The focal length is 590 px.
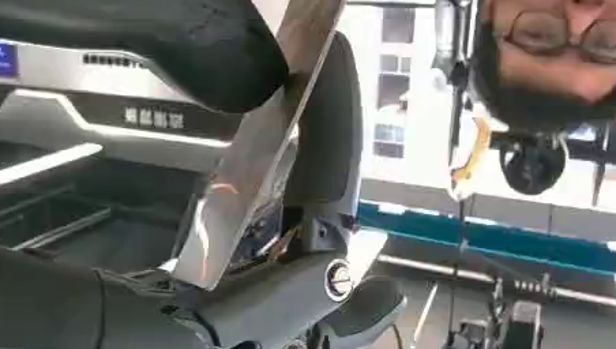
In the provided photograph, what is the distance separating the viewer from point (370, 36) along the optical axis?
5.767 meters

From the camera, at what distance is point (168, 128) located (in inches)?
221.30

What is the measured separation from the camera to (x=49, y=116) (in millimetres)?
6016

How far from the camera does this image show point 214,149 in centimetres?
553.0

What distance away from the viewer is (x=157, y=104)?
560.2cm

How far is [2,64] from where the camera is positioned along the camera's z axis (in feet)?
19.719

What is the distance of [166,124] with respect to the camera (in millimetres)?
5615

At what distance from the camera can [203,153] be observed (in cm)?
557.8

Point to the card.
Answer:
(275,116)
